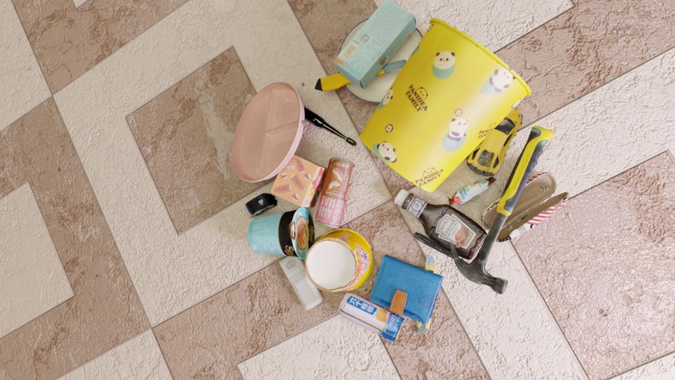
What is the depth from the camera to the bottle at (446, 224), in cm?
99.6
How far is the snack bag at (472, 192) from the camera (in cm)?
98.1
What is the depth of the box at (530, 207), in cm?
94.3
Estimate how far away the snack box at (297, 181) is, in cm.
104.6
